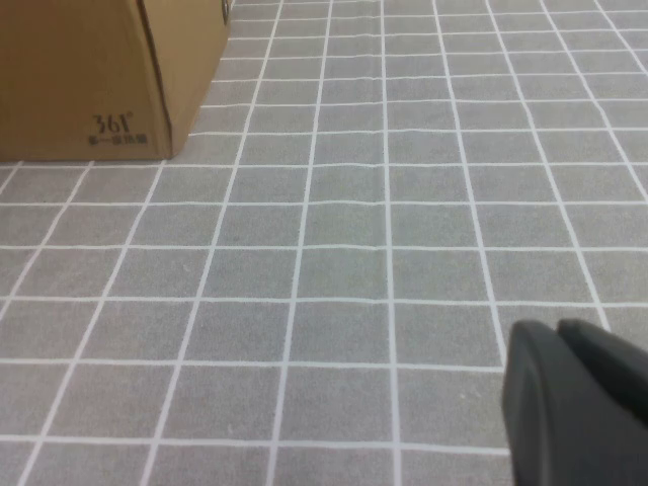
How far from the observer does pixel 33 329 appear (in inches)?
11.62

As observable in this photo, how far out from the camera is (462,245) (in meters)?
0.326

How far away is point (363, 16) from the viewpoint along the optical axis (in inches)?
22.01

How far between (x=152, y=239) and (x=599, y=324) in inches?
9.16

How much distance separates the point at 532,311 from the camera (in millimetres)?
290

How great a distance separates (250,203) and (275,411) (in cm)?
14.5

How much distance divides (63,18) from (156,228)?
12.2 cm

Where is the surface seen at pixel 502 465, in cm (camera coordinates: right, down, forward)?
(7.1, 8.2, 23.3)

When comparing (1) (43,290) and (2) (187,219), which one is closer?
(1) (43,290)

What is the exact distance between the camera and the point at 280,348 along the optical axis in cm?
27.9

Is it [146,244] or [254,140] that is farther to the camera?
[254,140]

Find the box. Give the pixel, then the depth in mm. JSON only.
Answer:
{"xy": [80, 71], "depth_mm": 353}

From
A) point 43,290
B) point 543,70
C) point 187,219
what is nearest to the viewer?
point 43,290

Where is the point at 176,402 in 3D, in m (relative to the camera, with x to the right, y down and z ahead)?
(-0.059, 0.065, 0.260)

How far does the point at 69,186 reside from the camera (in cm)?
38.1

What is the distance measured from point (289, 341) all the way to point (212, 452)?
6.2 cm

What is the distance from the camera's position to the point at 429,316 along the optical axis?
0.950 feet

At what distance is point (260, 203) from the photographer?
361mm
